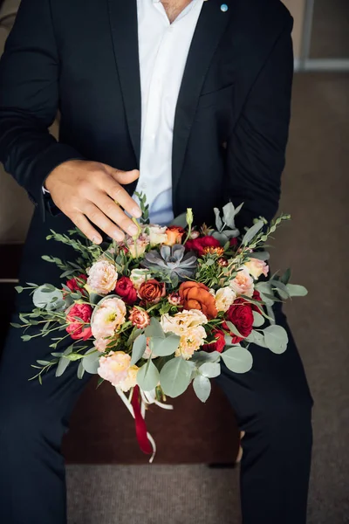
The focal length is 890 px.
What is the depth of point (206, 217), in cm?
171.6
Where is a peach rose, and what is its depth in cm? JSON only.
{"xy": [182, 321], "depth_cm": 127.8}
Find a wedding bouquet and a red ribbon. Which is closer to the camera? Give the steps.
Wedding bouquet: pixel (163, 307), depth ≈ 130.5 cm
Red ribbon: pixel (140, 424), depth ≈ 155.2 cm
Compare the depths: 130.5 < 155.2
Closer to the camera: wedding bouquet
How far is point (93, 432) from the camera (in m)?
1.732
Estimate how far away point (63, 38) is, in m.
1.545
